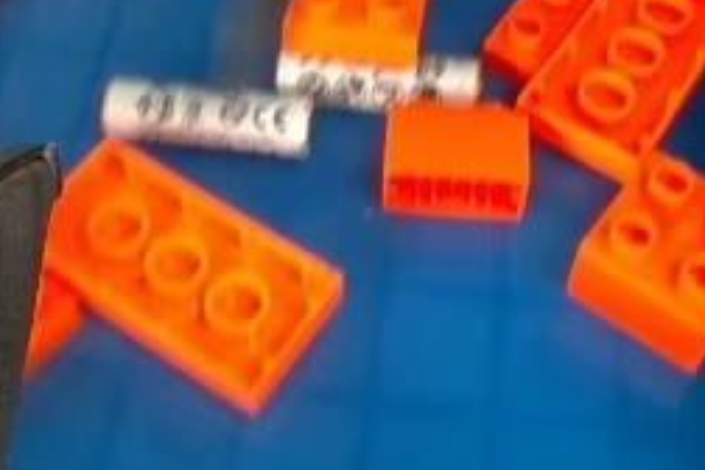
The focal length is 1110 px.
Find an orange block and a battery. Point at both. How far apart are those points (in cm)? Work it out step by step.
Orange block: pixel (180, 269), depth ≈ 20.7 cm
Battery: pixel (144, 110), depth ≈ 23.0 cm
Offset in the image plane ≈ 3.2 cm
Depth offset = 23.0 - 20.7 = 2.3 cm
Total distance = √(offset in the image plane² + depth offset²) = √(3.2² + 2.3²) = 3.9 cm
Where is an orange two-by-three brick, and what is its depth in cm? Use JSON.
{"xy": [670, 261], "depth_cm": 20.4}
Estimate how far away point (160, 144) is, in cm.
23.5
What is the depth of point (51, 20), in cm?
25.7
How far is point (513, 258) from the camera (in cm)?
22.0
